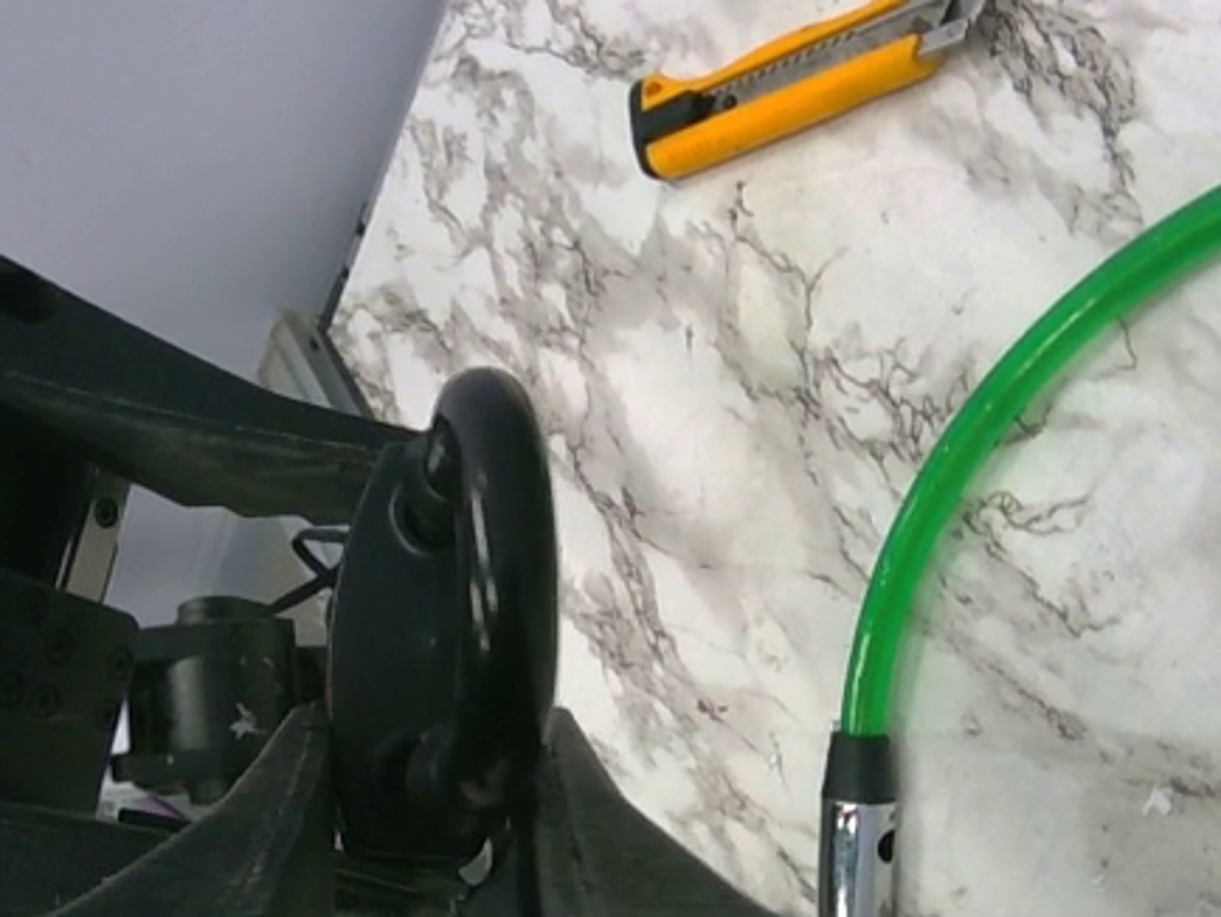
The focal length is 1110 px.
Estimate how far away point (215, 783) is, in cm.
46.1
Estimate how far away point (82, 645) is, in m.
0.20
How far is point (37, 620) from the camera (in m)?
0.19
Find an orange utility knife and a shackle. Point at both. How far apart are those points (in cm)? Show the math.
Orange utility knife: pixel (808, 74), depth ≈ 34.7 cm
Shackle: pixel (479, 561), depth ≈ 9.7 cm
Difference in the image plane ≈ 18.8 cm
Depth difference = 34.7 - 9.7 = 25.0 cm
Distance = sqrt(difference in the image plane^2 + depth difference^2) = sqrt(18.8^2 + 25.0^2) = 31.3 cm
